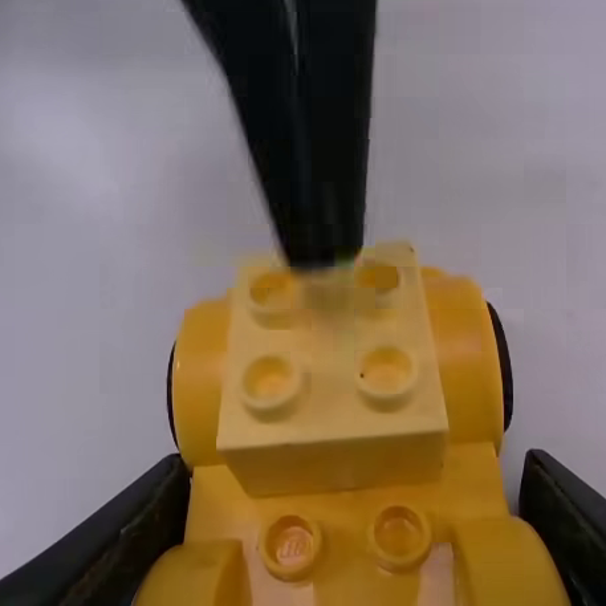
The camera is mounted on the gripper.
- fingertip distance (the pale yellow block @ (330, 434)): 2.9 centimeters.
